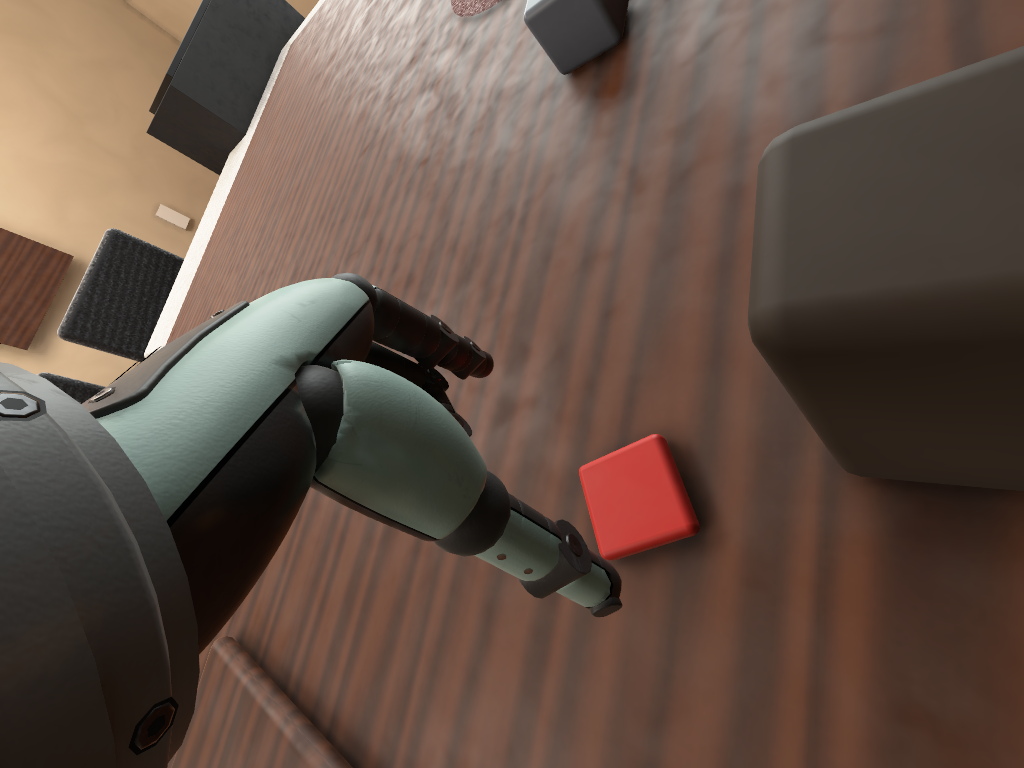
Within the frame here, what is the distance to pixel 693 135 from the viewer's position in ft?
0.920

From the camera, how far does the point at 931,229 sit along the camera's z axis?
67mm

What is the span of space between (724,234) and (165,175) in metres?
4.646

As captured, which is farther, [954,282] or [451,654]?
[451,654]

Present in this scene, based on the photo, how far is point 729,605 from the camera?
18.9 centimetres

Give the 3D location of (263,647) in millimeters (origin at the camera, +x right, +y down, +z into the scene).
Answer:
(-230, 244, 416)

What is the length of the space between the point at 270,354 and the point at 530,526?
6.3 centimetres

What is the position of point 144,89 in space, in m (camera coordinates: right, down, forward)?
(-2.839, -2.275, 3.470)

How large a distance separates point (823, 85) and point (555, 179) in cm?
17.7

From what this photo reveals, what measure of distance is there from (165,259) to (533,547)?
2.368m

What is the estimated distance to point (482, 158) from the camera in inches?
17.36

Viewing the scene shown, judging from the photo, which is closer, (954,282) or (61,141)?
(954,282)

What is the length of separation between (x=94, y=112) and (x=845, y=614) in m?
4.863

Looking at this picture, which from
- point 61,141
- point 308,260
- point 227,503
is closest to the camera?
point 227,503

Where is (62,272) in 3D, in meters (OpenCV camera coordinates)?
(-3.067, -0.761, 3.064)

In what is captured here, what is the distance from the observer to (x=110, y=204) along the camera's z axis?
3306 mm

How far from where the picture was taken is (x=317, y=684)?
1.141ft

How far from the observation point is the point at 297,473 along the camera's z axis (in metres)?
0.065

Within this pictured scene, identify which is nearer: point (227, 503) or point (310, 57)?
point (227, 503)

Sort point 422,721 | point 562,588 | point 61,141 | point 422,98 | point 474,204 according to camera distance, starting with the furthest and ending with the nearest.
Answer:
point 61,141 → point 422,98 → point 474,204 → point 422,721 → point 562,588

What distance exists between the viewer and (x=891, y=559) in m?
0.161

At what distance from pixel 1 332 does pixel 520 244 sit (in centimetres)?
410.3

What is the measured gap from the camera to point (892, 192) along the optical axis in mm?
72
